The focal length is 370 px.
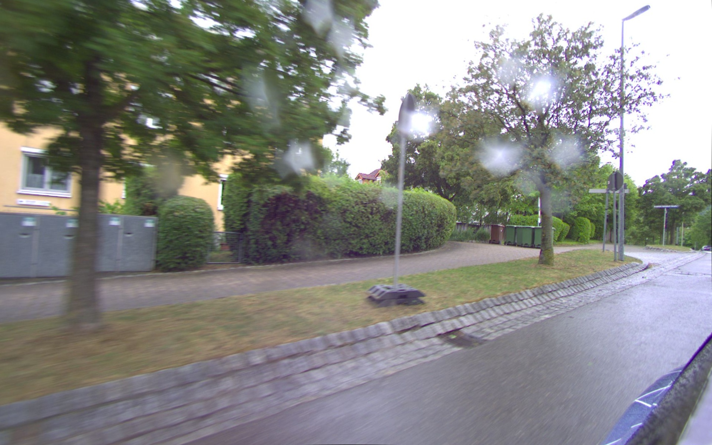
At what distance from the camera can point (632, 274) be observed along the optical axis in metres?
9.81

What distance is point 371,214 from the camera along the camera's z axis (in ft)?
38.1

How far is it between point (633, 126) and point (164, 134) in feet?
38.6

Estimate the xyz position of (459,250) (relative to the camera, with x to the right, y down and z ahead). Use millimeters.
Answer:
(4213, 1216, 14345)

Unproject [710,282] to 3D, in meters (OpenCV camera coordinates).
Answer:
(8.69, 1.50, 8.90)

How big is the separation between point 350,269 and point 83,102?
6793 mm

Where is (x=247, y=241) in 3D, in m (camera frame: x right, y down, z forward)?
(-2.70, 0.58, 9.60)

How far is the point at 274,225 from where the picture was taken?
9599 millimetres

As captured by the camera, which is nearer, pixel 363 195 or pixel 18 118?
pixel 18 118

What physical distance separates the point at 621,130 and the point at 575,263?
3.63 meters

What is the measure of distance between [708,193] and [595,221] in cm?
768

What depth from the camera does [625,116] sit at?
34.0 ft

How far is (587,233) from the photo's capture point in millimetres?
29312

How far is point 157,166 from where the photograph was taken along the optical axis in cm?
559

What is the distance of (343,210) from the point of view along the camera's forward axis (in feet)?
35.7

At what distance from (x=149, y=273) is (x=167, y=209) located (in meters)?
1.39

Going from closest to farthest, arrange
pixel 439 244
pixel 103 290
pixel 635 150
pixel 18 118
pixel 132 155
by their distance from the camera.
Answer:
pixel 132 155
pixel 18 118
pixel 103 290
pixel 635 150
pixel 439 244

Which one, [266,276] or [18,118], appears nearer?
[18,118]

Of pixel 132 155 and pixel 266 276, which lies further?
pixel 266 276

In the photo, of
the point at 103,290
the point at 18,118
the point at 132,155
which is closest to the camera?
the point at 132,155

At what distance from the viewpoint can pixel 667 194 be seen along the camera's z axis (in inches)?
1170

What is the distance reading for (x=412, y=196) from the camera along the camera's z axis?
43.3 feet

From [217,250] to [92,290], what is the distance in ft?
17.2
